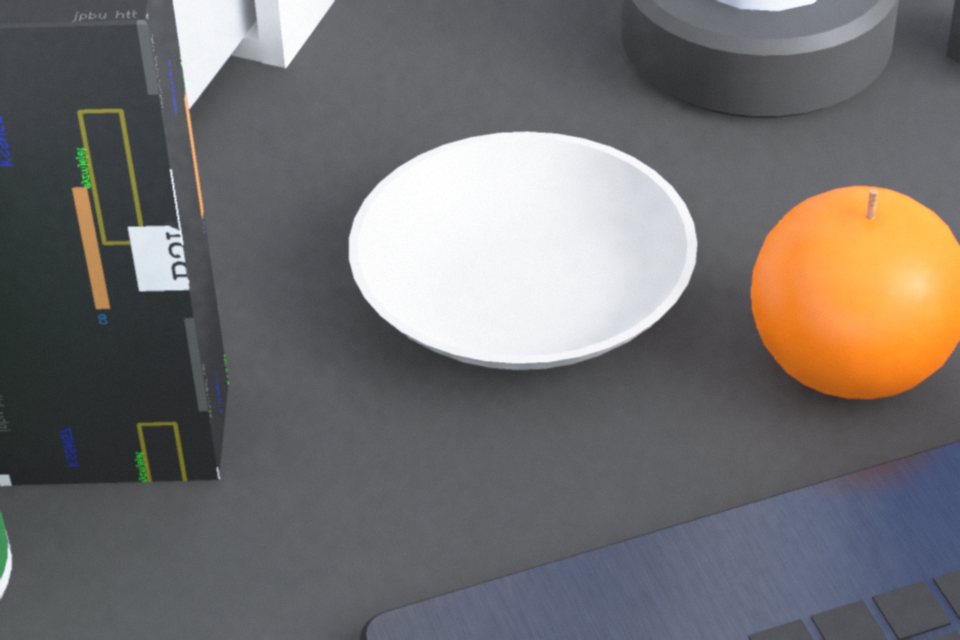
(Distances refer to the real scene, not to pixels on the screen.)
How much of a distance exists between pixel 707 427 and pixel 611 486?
39 mm

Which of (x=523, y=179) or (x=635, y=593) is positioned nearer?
(x=635, y=593)

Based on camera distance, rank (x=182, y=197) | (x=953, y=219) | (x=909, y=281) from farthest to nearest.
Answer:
1. (x=953, y=219)
2. (x=909, y=281)
3. (x=182, y=197)

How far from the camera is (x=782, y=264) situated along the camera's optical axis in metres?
0.647

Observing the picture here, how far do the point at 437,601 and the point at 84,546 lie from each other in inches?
4.37

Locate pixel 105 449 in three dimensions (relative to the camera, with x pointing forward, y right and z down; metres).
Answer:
(0.645, -0.112, 0.039)

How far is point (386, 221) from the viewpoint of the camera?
0.715m

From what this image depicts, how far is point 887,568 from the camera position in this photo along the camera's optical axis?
0.610 meters

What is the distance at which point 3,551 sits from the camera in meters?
0.618

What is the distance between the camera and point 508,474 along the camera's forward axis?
2.150 feet

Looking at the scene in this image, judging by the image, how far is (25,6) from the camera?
54.4cm

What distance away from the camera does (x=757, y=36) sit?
0.756 meters

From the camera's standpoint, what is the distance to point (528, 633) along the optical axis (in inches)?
23.46

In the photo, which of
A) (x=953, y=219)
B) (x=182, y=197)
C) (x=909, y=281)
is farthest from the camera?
(x=953, y=219)

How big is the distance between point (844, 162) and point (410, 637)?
0.263 meters

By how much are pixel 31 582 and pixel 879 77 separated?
14.34 inches

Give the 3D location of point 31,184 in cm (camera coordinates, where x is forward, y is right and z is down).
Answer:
(57.4, -12.0, -3.6)

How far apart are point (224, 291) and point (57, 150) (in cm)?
15.8

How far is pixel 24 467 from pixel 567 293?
0.184 meters

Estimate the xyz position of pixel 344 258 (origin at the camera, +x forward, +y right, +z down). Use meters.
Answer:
(0.729, -0.046, -0.021)

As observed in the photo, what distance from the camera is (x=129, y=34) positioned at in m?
0.541
